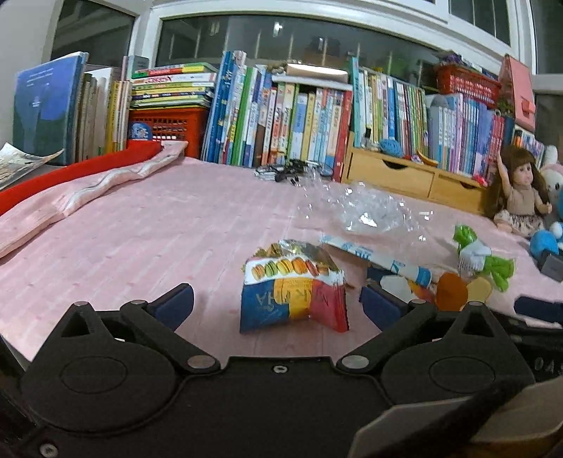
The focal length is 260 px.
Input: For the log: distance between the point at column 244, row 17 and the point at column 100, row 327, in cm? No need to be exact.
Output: 101
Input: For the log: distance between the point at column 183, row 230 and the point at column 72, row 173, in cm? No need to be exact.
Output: 24
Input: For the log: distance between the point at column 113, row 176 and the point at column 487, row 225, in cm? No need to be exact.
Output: 78
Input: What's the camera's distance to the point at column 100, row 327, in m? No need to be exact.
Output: 0.07
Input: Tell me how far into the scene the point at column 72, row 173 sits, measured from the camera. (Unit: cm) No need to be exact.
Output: 32
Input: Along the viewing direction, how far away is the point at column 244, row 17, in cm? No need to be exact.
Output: 73
